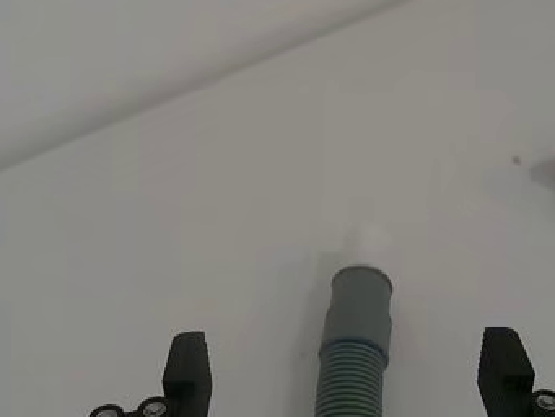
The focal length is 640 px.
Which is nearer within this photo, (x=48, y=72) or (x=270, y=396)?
(x=270, y=396)

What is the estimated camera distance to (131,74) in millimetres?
365

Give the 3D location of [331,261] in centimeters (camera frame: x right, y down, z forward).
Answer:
(2.3, 2.3, 27.1)

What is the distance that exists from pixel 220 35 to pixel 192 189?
0.420ft

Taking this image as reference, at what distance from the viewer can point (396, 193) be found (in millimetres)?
297

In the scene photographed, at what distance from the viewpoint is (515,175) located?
1.021ft

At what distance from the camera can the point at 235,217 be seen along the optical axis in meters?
0.286

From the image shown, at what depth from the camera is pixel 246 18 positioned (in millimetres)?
395

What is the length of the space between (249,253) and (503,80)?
0.199m

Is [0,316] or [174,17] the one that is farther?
[174,17]

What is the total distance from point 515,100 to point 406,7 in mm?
115

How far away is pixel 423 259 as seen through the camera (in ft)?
0.875

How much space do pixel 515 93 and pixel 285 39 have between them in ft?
0.478

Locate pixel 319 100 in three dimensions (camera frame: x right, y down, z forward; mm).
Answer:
(23, -57, 352)

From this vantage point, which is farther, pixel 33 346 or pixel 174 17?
pixel 174 17

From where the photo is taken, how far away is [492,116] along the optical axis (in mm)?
346

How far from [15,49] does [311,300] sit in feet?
0.612

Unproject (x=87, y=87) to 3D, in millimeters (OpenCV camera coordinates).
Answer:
(-99, -63, 352)

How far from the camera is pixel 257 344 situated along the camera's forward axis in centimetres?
24.0

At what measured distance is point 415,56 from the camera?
1.274ft

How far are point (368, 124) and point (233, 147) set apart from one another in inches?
2.83
